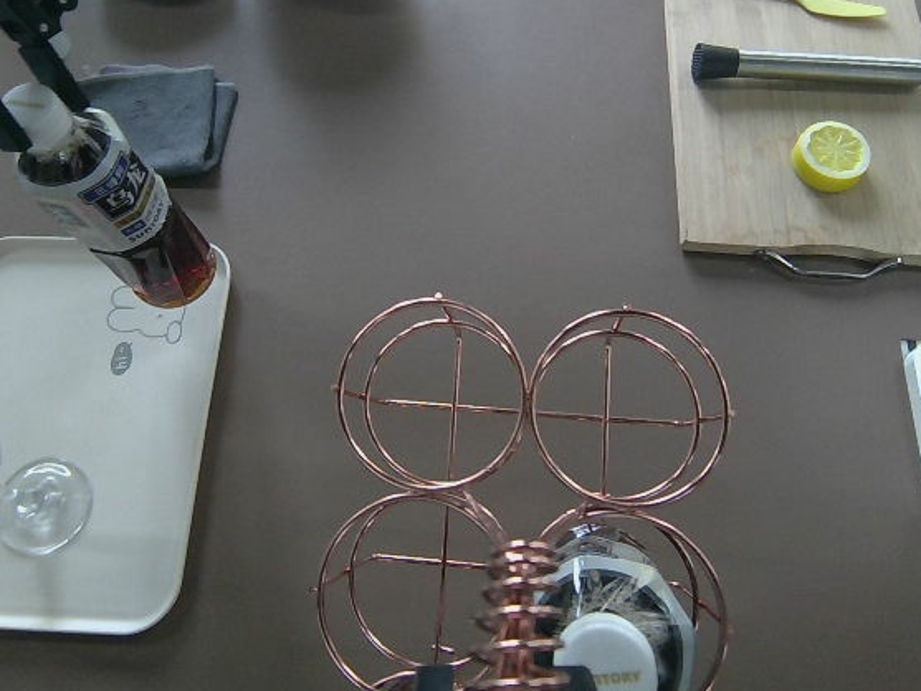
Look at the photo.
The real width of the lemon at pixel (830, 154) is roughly 6 cm.
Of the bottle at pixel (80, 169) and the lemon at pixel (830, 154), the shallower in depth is the bottle.
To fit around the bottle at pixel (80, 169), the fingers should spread 6 cm.
